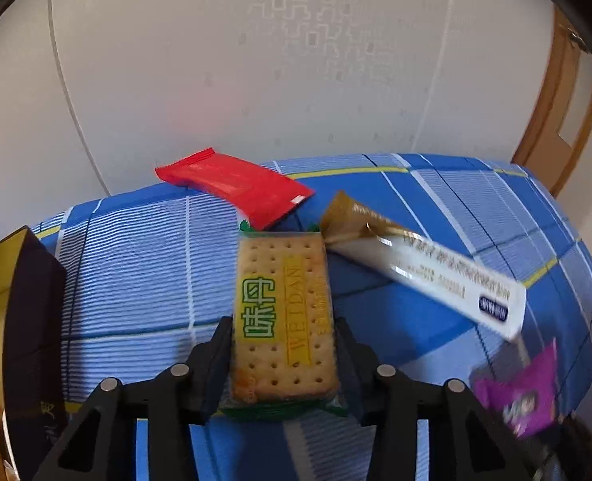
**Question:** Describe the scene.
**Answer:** A black gripper is closing around a clear packet of crackers with green and yellow lettering, on a blue plaid cloth. A red packet, a long white and brown sachet and a purple wrapper lie nearby, with part of a dark box at the left edge. Behind the cloth is a pale wall, with something wooden at the upper right.

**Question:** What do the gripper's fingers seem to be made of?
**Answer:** Black plastic or metal

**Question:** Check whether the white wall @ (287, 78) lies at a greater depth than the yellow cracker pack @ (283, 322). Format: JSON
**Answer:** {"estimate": true}

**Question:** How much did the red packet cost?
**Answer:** Can't tell from the photo

